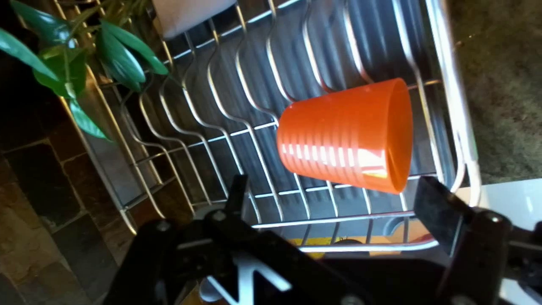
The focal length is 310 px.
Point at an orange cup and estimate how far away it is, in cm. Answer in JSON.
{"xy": [338, 140], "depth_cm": 19.7}
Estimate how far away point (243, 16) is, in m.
0.267
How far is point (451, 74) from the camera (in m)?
0.157
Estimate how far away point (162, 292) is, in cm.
8.4
